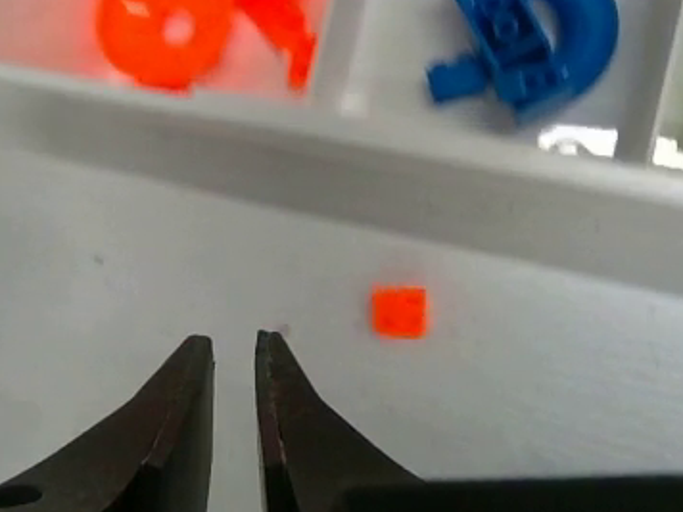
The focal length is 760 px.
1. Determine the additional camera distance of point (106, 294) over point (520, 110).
About 45 millimetres
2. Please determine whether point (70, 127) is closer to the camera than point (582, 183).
Nope
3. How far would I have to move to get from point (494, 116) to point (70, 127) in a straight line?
About 146 millimetres
